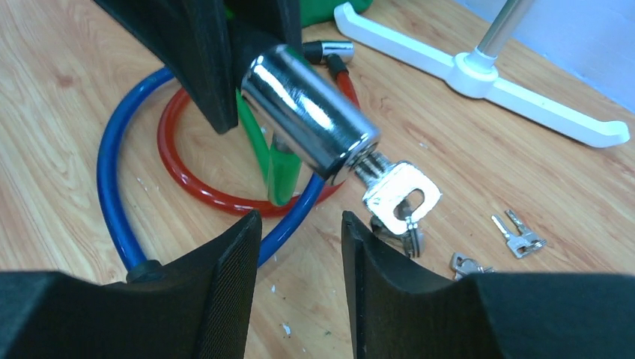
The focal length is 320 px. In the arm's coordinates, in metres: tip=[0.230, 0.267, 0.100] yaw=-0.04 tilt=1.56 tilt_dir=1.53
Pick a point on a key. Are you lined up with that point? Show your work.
Key: at (526, 243)
Spot straight below the gripper: (277, 285)
Gap right in the image ~ 0.208 m
Gap up in the image ~ 0.052 m
Image right, in the arm's axes = (cos(yaw), sin(yaw)) = (cos(-0.04), sin(-0.04)) = (0.999, -0.040)
Image up, in the arm's axes = (-sin(yaw), cos(yaw)) = (0.040, 0.999)
Move = gap right * image right + gap up * image up = 0.208 * (0.999, -0.040) + 0.052 * (0.040, 0.999) = (0.210, 0.044) m
New position = tip + move = (0.230, 0.267) + (0.210, 0.044) = (0.440, 0.311) m
Length of the move = sqrt(0.210**2 + 0.044**2) = 0.215 m
Lined up (within 0.02 m)? 0.215 >= 0.02, so no
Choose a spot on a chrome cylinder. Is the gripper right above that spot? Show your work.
Chrome cylinder: at (325, 129)
Spot straight below the gripper: (277, 285)
Gap right in the image ~ -0.007 m, after correcting for the viewing angle (in raw pixels, the point is right of the landing spot)
Gap up in the image ~ -0.017 m, after correcting for the viewing angle (in raw pixels, the point is above the landing spot)
Image right, in the arm's axes = (cos(yaw), sin(yaw)) = (cos(-0.04), sin(-0.04)) = (0.999, -0.040)
Image up, in the arm's axes = (-sin(yaw), cos(yaw)) = (0.040, 0.999)
Move = gap right * image right + gap up * image up = -0.007 * (0.999, -0.040) + (-0.017) * (0.040, 0.999) = (-0.008, -0.017) m
New position = tip + move = (0.230, 0.267) + (-0.008, -0.017) = (0.222, 0.250) m
Length of the move = sqrt((-0.008)**2 + (-0.017)**2) = 0.019 m
Lined up (within 0.02 m)? 0.019 < 0.02, so yes
